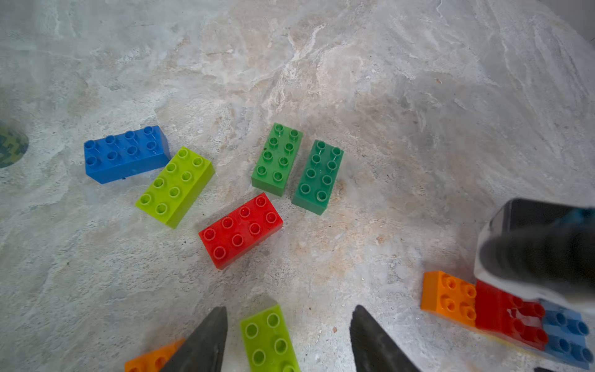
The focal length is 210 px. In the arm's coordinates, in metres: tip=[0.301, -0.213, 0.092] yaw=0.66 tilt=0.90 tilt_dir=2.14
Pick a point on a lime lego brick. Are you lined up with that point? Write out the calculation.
Lime lego brick: at (269, 341)
Spot straight below the gripper: (280, 306)
Gap right in the picture ~ -0.007 m
Gap up in the picture ~ -0.021 m
Picture right, in the arm's axes = (cos(yaw), sin(yaw)) = (cos(0.66), sin(0.66)) = (0.790, 0.613)
Picture up, in the arm's axes = (-sin(yaw), cos(yaw)) = (-0.613, 0.790)
Move = gap right * picture right + gap up * picture up = -0.007 * (0.790, 0.613) + (-0.021) * (-0.613, 0.790) = (0.007, -0.021) m
Target = tip + move = (0.301, -0.213) + (0.007, -0.021) = (0.308, -0.234) m
Distance to move = sqrt(0.007**2 + (-0.021)**2) = 0.022 m
Lined up (within 0.02 m)? 0.022 >= 0.02, so no
